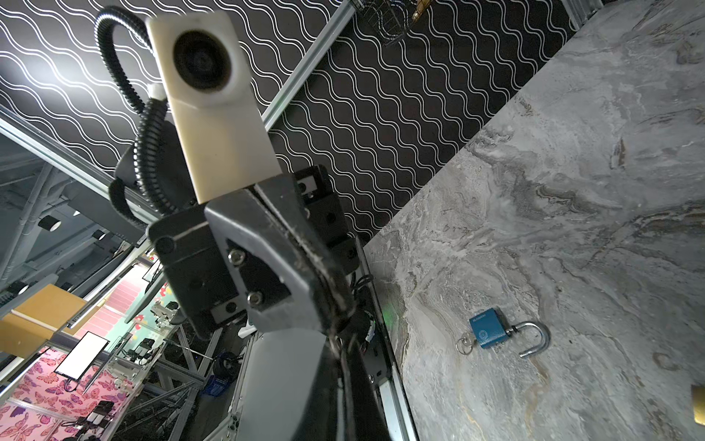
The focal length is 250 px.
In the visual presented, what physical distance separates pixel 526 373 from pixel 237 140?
35.2 cm

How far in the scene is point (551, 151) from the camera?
40.1cm

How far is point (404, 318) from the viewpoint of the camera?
43.6cm

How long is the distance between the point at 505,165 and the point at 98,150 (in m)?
0.860

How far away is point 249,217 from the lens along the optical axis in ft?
0.320

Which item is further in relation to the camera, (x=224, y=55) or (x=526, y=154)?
(x=526, y=154)

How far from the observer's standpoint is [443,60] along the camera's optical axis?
22.88 inches

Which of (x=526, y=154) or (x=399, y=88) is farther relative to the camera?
(x=399, y=88)

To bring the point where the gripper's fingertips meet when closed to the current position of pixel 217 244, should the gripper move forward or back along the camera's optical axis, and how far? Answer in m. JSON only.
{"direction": "forward", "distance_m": 0.028}

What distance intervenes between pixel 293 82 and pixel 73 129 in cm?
48.6

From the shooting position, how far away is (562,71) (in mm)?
486

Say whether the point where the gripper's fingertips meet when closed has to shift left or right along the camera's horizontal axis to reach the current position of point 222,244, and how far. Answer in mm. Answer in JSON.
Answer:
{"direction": "left", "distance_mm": 53}

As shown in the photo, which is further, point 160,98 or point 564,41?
point 564,41

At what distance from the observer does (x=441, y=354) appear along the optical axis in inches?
13.71

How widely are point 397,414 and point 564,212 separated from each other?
34.9 cm

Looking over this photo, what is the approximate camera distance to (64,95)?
1.670 feet

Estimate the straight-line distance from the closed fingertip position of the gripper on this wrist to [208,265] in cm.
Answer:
7.6

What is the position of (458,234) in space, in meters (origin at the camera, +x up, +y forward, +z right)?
(-0.035, 0.452, 0.217)

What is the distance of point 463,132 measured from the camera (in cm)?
65.1

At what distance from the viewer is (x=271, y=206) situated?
10.2cm

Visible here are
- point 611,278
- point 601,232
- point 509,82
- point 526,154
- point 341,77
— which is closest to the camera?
point 611,278

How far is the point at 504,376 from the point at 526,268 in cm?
13.2

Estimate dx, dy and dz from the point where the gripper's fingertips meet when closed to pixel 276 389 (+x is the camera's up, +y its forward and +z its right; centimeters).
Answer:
(-34.4, 49.9, -15.2)

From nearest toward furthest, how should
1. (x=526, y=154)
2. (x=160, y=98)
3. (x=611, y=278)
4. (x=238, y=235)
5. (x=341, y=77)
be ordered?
(x=238, y=235) < (x=160, y=98) < (x=611, y=278) < (x=526, y=154) < (x=341, y=77)

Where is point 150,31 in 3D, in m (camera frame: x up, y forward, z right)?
(0.065, 0.093, -0.072)

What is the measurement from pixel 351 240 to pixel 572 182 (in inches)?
14.84

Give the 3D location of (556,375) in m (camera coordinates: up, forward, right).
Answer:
(-0.153, 0.249, 0.219)
